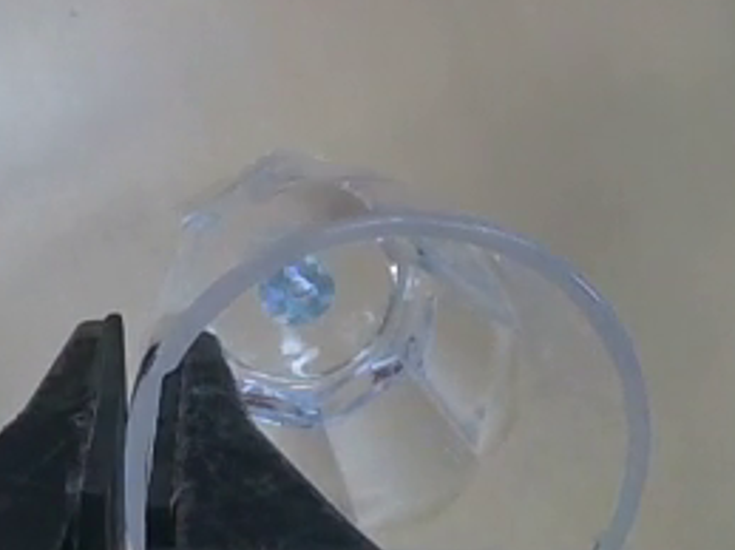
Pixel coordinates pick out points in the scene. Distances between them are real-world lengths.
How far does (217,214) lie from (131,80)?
0.048m

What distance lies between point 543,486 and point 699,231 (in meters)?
0.130

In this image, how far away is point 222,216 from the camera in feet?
1.100

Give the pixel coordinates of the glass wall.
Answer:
(415,381)

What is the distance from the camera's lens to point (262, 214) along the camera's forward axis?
34.4cm

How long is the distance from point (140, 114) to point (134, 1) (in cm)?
3.4

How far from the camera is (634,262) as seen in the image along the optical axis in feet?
1.455

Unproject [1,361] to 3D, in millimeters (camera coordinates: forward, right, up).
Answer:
(292, -99, -24)

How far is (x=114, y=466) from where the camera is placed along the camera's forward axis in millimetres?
96

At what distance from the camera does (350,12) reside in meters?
0.368

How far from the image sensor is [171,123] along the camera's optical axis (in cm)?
32.6

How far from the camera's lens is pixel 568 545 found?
1.359 ft

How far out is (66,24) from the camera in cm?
30.8

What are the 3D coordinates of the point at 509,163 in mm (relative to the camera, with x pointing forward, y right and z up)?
(408, 49, 40)
